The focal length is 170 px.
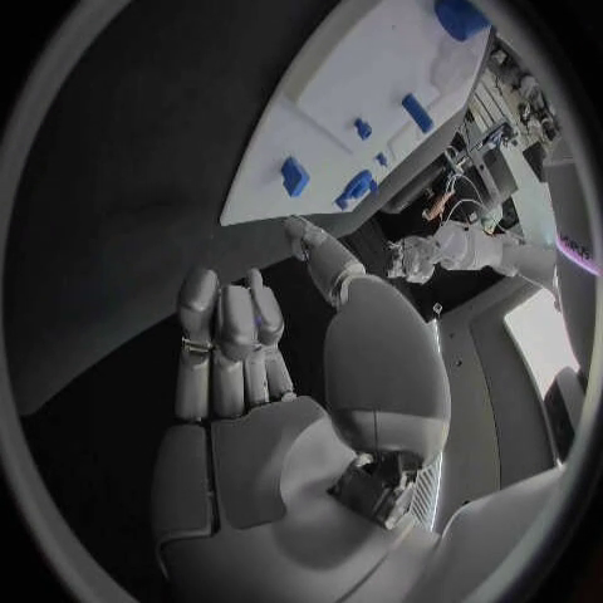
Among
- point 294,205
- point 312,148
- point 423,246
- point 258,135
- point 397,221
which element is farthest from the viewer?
point 397,221

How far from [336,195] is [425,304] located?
131.35 inches

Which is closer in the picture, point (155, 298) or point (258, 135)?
point (258, 135)

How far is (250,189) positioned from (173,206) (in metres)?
0.069

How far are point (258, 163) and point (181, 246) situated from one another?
3.84 inches

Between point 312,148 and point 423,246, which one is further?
point 423,246

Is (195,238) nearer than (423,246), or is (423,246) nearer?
(195,238)

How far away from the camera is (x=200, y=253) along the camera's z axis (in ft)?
0.571

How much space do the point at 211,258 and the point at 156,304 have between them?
9.2 centimetres

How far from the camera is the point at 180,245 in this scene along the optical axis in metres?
0.138

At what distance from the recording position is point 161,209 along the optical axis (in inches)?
3.66

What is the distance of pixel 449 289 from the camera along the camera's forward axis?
7.647 ft

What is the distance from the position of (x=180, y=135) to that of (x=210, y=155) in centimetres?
2.7

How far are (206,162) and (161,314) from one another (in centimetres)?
20.3

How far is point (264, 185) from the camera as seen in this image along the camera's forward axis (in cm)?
14.8

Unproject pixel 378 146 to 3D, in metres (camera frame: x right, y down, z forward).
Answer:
(0.123, -0.186, 0.197)

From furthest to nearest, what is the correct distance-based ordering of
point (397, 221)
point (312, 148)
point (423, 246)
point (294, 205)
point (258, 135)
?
point (397, 221) → point (423, 246) → point (294, 205) → point (312, 148) → point (258, 135)

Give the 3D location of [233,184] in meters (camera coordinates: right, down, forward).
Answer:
(-0.054, -0.079, 0.125)

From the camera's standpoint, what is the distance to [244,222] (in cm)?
18.8

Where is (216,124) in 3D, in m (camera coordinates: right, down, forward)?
(-0.049, -0.086, 0.075)

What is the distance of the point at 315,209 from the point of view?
276mm

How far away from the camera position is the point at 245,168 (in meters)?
0.116

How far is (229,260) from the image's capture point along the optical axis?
24.0 centimetres
